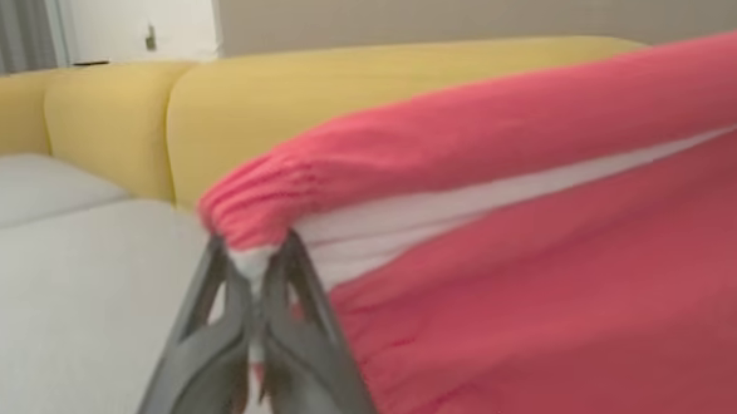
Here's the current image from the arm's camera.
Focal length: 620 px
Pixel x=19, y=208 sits 56.8 in from the camera.
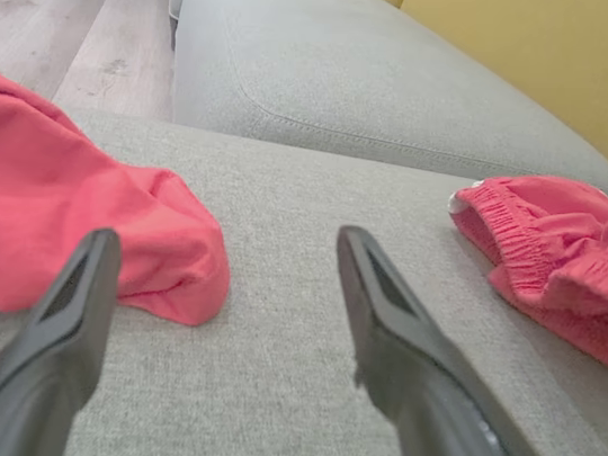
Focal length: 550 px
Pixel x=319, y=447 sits 7.5 in from the camera.
